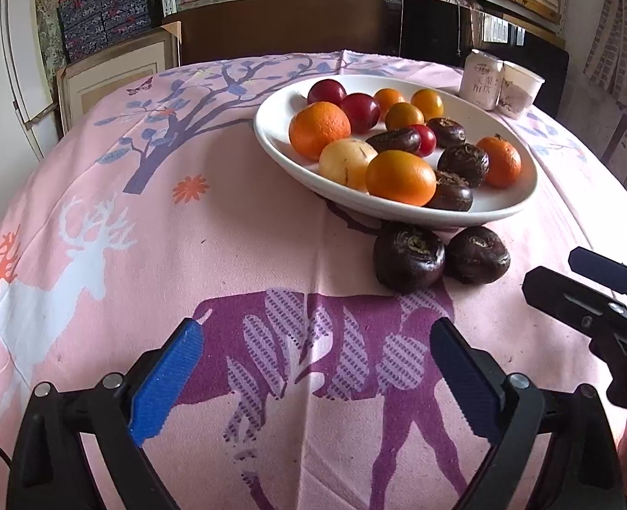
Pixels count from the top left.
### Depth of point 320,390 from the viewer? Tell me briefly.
Point 320,390 lies at roughly 12.0 centimeters from the camera.

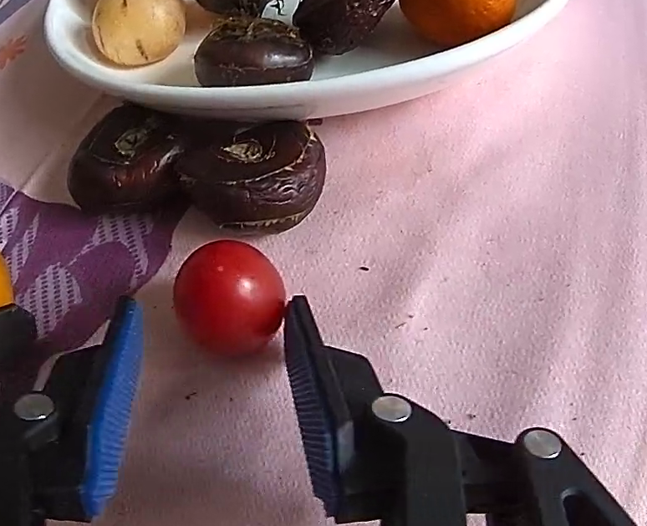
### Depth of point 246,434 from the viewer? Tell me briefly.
Point 246,434 lies at roughly 12.3 centimeters from the camera.

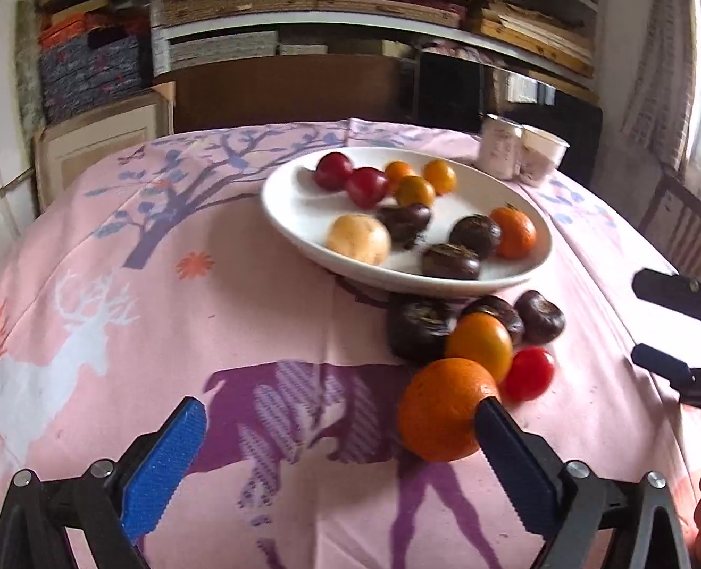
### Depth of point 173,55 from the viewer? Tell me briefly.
Point 173,55 lies at roughly 83.9 centimeters from the camera.

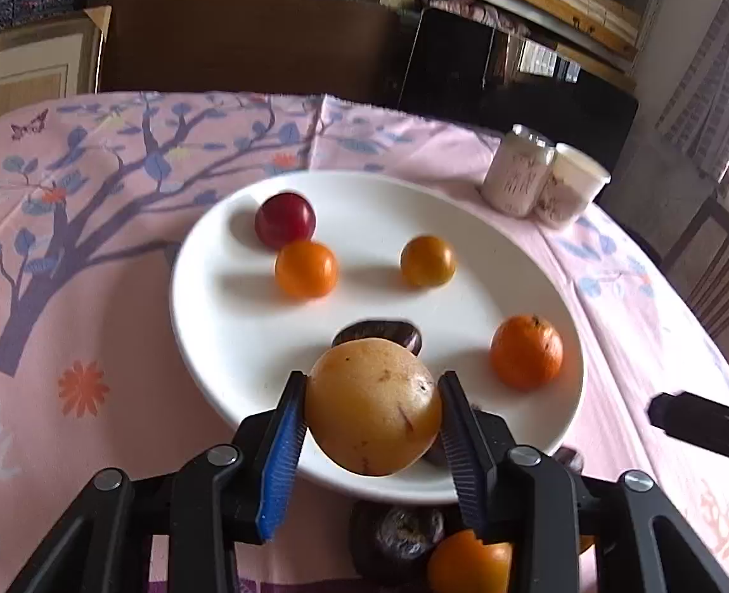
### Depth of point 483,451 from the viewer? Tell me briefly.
Point 483,451 lies at roughly 8.1 centimeters from the camera.

